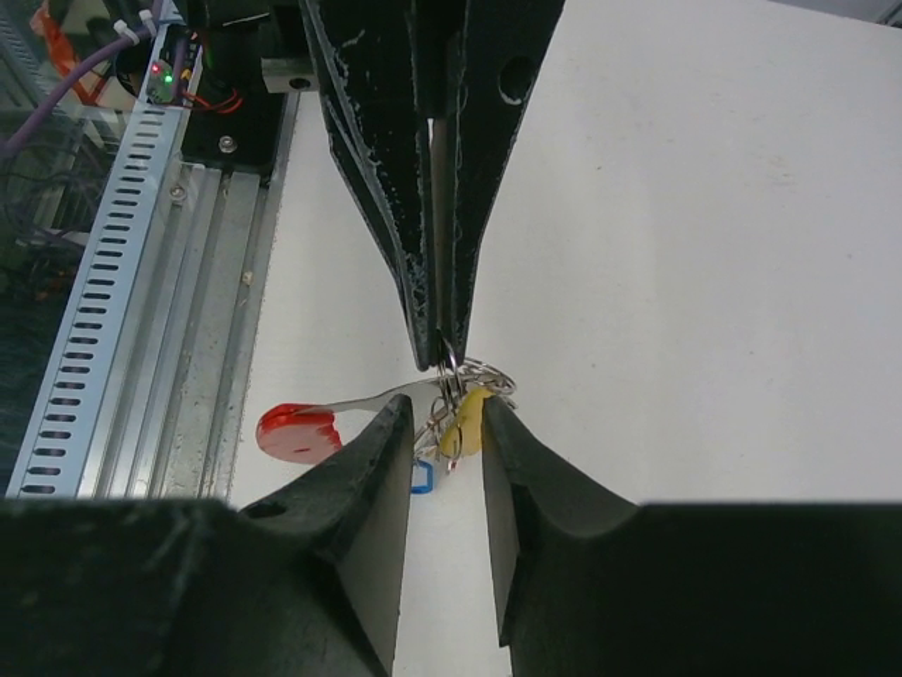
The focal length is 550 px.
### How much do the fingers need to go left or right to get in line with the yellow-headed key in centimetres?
Right 0.6 centimeters.

